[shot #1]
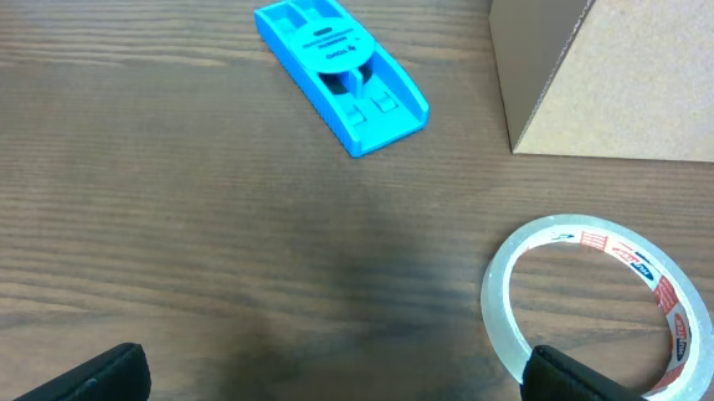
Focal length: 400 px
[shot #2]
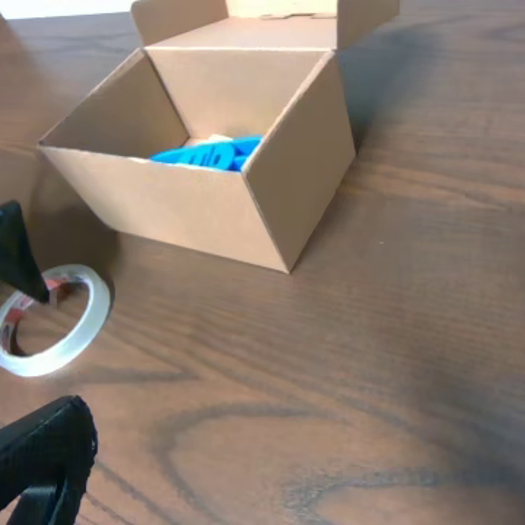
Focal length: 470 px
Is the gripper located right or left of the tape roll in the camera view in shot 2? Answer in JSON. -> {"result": "right"}
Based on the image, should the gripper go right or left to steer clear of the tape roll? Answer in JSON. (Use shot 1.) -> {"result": "left"}
